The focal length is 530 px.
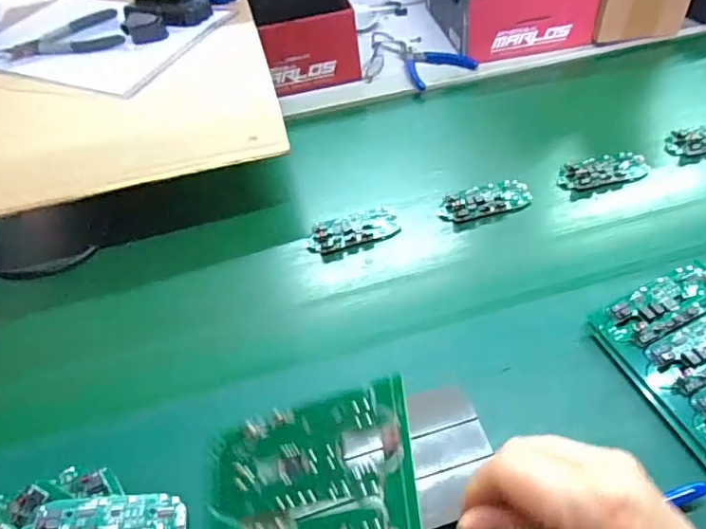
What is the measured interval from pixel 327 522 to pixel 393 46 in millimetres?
759

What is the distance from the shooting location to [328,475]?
0.21m

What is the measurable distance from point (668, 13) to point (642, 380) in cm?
59.9

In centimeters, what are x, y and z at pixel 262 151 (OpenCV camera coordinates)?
(-8.9, -11.1, 56.8)

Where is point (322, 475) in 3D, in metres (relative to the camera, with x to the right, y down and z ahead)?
(-0.012, 0.089, 0.213)

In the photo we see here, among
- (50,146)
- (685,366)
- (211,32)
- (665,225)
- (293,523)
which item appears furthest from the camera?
(211,32)

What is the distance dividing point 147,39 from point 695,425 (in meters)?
0.70

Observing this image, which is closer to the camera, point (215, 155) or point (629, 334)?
point (629, 334)

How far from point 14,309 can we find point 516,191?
520 mm

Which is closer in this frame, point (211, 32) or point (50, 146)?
point (50, 146)

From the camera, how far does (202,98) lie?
0.60 meters

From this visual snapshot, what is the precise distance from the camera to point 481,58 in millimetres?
766

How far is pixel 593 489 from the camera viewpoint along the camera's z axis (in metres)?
0.18

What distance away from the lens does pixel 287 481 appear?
221mm

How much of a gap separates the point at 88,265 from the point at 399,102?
0.45 meters

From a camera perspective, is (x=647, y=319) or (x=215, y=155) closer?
(x=647, y=319)

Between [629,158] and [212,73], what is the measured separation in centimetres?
47.0

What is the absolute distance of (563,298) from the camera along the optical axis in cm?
47.0

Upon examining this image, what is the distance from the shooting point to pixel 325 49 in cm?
75.6

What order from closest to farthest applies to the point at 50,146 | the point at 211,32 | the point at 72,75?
the point at 50,146
the point at 72,75
the point at 211,32

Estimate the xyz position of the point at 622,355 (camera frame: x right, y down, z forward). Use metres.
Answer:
(0.215, 0.073, 0.400)

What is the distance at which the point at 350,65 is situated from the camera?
0.76 metres

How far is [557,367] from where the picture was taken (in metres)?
0.41
